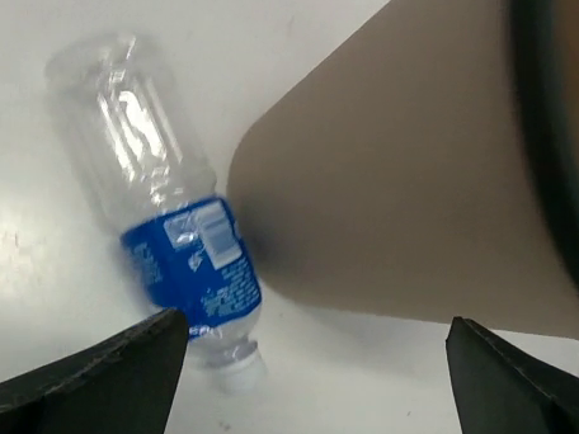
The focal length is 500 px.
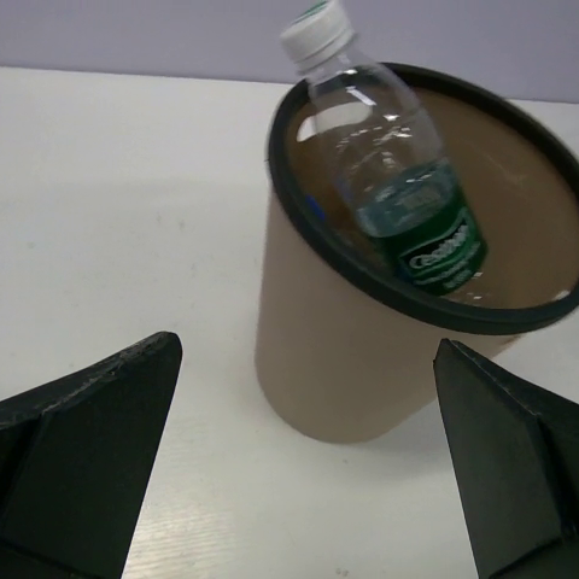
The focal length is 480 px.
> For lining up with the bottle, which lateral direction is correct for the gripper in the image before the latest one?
left
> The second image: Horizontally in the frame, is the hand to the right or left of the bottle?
left
